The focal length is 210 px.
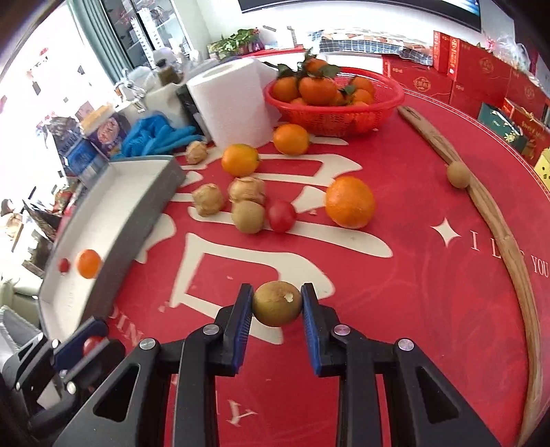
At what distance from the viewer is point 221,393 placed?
0.11 meters

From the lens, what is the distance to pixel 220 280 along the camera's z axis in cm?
15.3

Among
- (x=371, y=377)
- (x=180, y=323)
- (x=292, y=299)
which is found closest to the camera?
(x=371, y=377)

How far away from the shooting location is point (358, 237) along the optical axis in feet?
0.48

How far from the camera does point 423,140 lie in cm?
18.8

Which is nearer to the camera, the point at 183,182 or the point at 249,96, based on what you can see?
the point at 249,96

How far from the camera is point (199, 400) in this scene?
42 mm

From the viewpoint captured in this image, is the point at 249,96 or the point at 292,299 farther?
the point at 249,96

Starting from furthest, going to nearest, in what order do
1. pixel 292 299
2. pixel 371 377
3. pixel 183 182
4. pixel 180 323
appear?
pixel 183 182 > pixel 180 323 > pixel 292 299 > pixel 371 377

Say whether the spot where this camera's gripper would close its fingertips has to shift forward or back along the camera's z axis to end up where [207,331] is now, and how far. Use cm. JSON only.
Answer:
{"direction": "back", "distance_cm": 5.6}

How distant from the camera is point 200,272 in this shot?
0.16 meters

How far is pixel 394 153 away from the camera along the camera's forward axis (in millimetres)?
183

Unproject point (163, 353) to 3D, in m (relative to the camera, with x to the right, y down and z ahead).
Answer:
(-0.043, 0.045, 0.063)

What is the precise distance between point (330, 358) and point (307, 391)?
0.200 ft

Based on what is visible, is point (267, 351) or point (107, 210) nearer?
point (267, 351)

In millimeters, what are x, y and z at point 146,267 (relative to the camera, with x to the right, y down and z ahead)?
(-126, 31, 176)

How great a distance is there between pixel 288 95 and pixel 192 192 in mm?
154

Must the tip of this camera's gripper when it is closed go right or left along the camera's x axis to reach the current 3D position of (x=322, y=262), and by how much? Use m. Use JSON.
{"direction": "right", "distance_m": 0.030}

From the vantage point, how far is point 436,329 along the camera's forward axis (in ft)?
0.33

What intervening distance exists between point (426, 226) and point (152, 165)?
0.31 m

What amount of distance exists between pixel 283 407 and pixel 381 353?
0.08m

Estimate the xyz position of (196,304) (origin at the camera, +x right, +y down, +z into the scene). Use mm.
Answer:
(-61, 52, 146)

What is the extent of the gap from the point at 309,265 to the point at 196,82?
20.1 cm

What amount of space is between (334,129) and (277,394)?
0.23 meters

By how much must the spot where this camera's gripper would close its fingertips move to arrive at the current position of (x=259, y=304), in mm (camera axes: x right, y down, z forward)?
(-10, -1, -23)

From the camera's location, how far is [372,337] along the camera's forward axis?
0.361 feet

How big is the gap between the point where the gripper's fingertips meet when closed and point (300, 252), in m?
0.04
